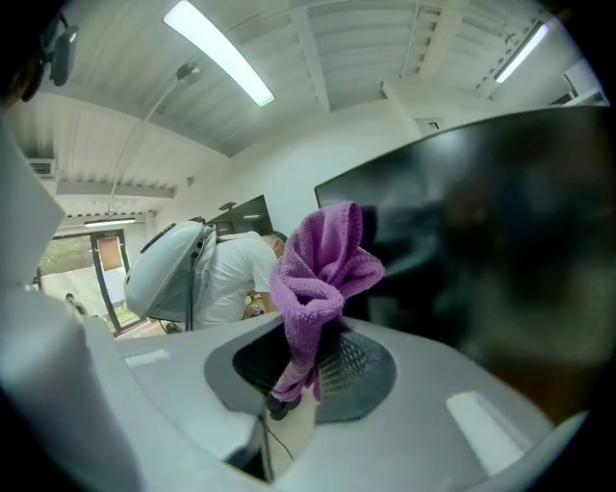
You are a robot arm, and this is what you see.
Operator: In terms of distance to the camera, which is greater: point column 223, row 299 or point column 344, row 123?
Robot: That's point column 344, row 123.
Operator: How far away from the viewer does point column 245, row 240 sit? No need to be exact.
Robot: Roughly 59 cm from the viewpoint.
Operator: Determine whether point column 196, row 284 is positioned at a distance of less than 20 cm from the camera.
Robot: No.
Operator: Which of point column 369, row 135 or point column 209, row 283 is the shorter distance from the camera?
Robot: Point column 209, row 283, I think.
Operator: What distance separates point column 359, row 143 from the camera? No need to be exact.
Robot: Approximately 150 cm.
